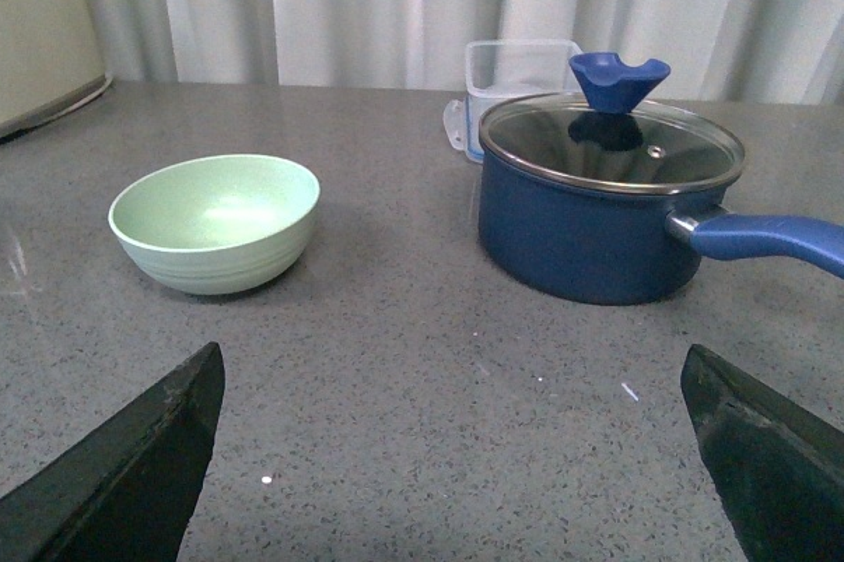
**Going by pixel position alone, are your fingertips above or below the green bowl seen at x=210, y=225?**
The fingertips appear below the green bowl seen at x=210, y=225 in the picture.

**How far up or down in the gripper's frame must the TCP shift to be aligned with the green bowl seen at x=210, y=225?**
Shift 13.9 centimetres down.

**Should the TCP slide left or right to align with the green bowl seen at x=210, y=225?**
Left, no doubt.

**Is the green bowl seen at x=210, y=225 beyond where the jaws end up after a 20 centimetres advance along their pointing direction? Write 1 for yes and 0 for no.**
1

